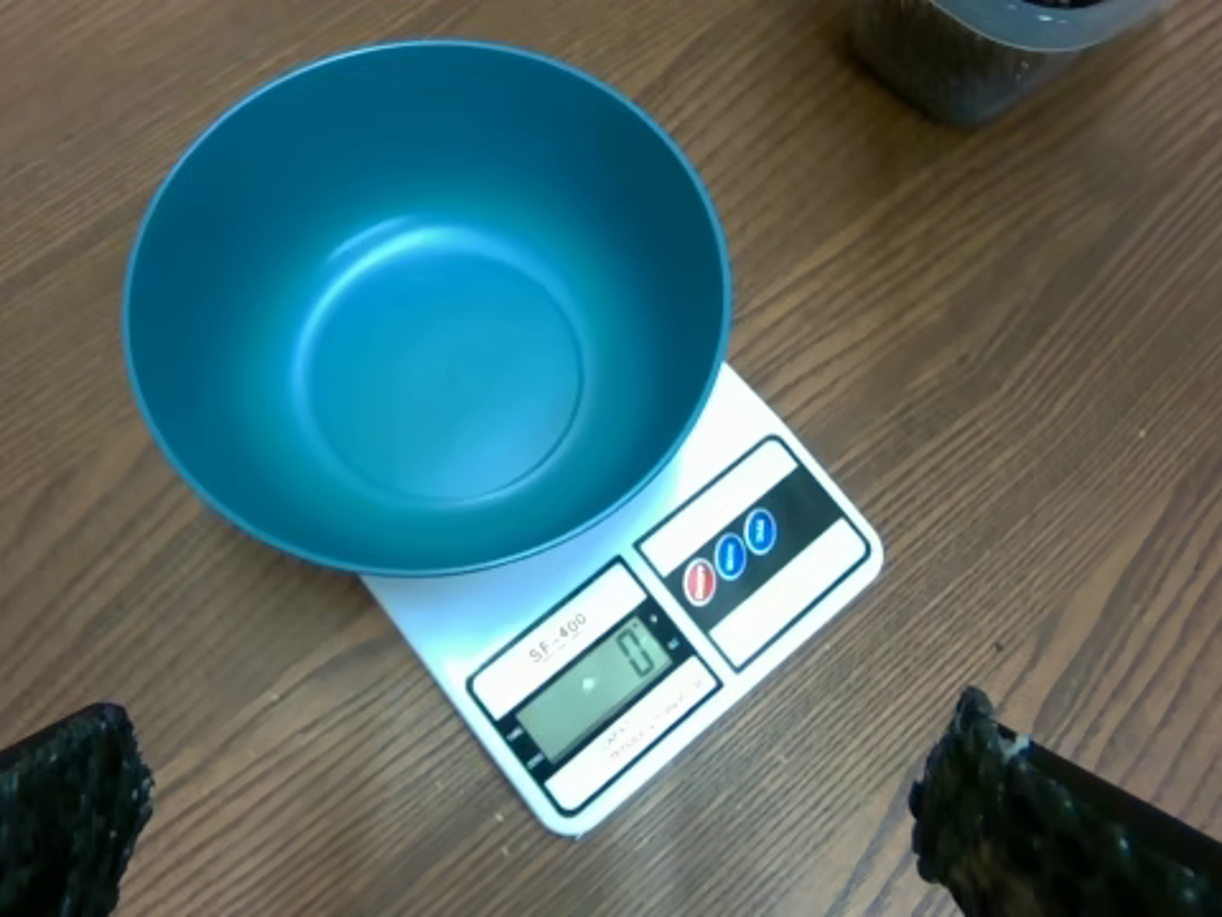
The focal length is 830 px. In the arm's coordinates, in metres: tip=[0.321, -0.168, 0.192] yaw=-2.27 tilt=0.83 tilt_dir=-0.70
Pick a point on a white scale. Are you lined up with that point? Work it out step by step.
White scale: pixel (711, 625)
Where the gripper would land if lowered vertically: (541, 770)
Gap right in the picture: about 0.057 m
Gap up in the picture: about 0.047 m
Picture right, in the arm's axes = (cos(yaw), sin(yaw)) = (cos(-2.27), sin(-2.27)) = (-0.644, -0.765)
Picture up, in the arm's axes = (-sin(yaw), cos(yaw)) = (0.765, -0.644)
Move = gap right * picture right + gap up * picture up = 0.057 * (-0.644, -0.765) + 0.047 * (0.765, -0.644) = (-0.001, -0.074) m
New position = tip + move = (0.321, -0.168) + (-0.001, -0.074) = (0.320, -0.242) m
Distance to move = sqrt((-0.001)^2 + (-0.074)^2) = 0.074 m
Lined up (within 0.02 m)? 0.074 >= 0.02, so no
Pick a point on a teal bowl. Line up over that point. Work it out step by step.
Teal bowl: pixel (423, 304)
Where the gripper would land if lowered vertically: (541, 770)
Gap right in the picture: about -0.044 m
Gap up in the picture: about 0.156 m
Picture right, in the arm's axes = (cos(yaw), sin(yaw)) = (cos(-2.27), sin(-2.27)) = (-0.644, -0.765)
Picture up, in the arm's axes = (-sin(yaw), cos(yaw)) = (0.765, -0.644)
Move = gap right * picture right + gap up * picture up = -0.044 * (-0.644, -0.765) + 0.156 * (0.765, -0.644) = (0.148, -0.067) m
New position = tip + move = (0.321, -0.168) + (0.148, -0.067) = (0.469, -0.235) m
Distance to move = sqrt(0.148^2 + (-0.067)^2) = 0.162 m
Lined up before moving (within 0.02 m)? 0.162 >= 0.02, so no
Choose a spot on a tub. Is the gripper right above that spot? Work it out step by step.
Tub: pixel (976, 52)
Where the gripper would land if lowered vertically: (541, 770)
Gap right in the picture: about 0.169 m
Gap up in the picture: about 0.268 m
Picture right, in the arm's axes = (cos(yaw), sin(yaw)) = (cos(-2.27), sin(-2.27)) = (-0.644, -0.765)
Picture up, in the arm's axes = (-sin(yaw), cos(yaw)) = (0.765, -0.644)
Move = gap right * picture right + gap up * picture up = 0.169 * (-0.644, -0.765) + 0.268 * (0.765, -0.644) = (0.096, -0.302) m
New position = tip + move = (0.321, -0.168) + (0.096, -0.302) = (0.417, -0.470) m
Distance to move = sqrt(0.096^2 + (-0.302)^2) = 0.317 m
Lined up (within 0.02 m)? 0.317 >= 0.02, so no
